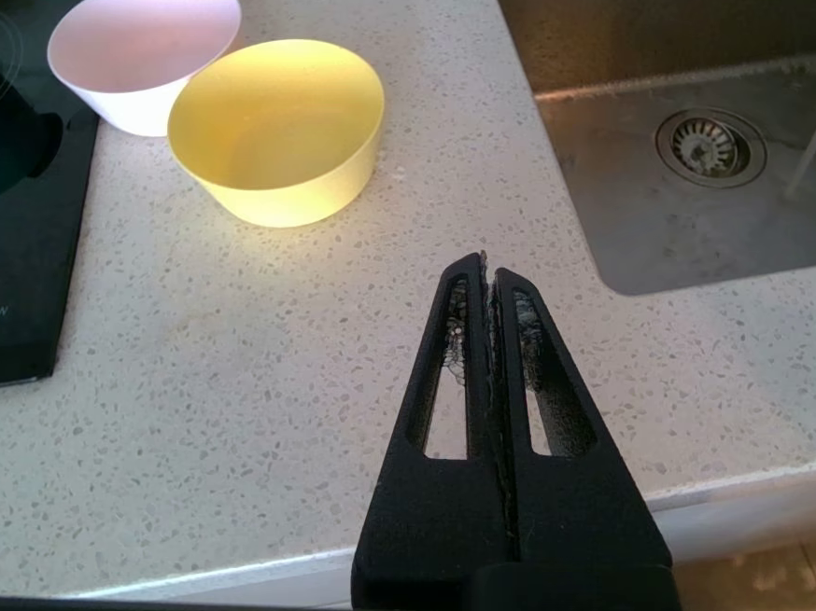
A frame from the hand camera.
(1) Laying a cloth over one half of the frame, left or right, which half leaves the drain covered?
Solution: Right.
(2) To set a sponge in the same half of the image as the drain, should the robot put it in the right or left half?
Solution: Right.
